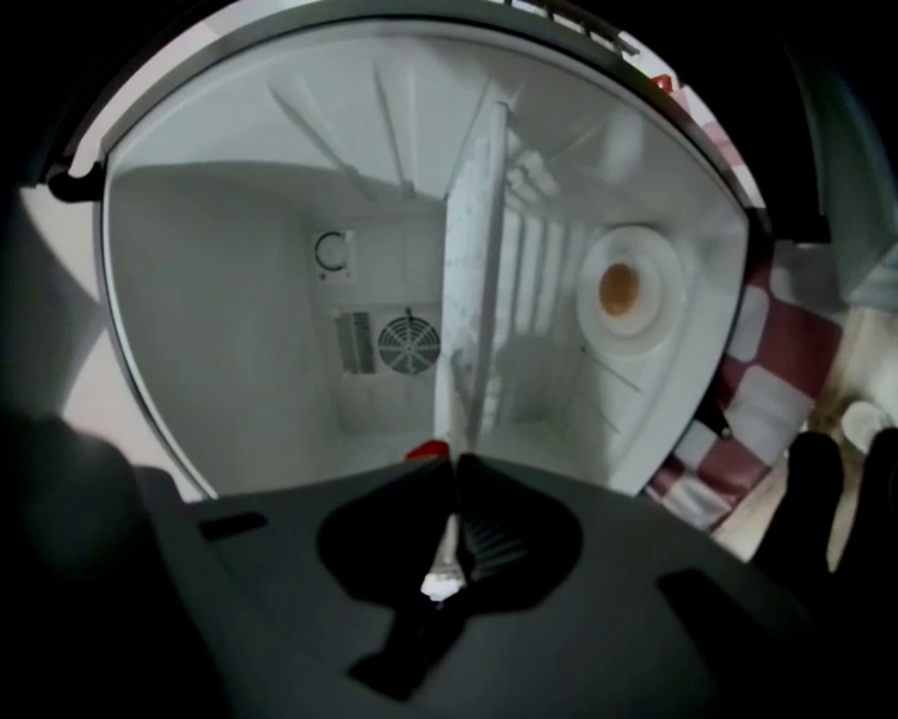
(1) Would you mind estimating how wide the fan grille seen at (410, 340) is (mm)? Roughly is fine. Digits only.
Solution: 79
